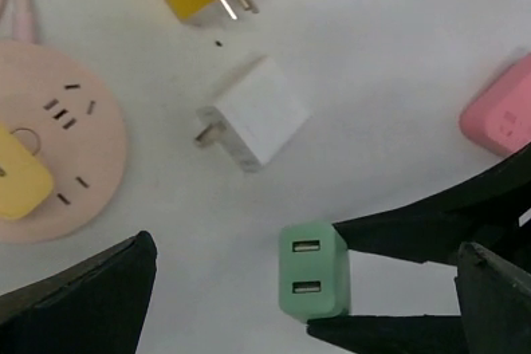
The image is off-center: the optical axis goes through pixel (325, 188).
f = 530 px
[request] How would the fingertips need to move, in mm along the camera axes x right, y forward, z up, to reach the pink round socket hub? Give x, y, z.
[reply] (-132, 116, 61)
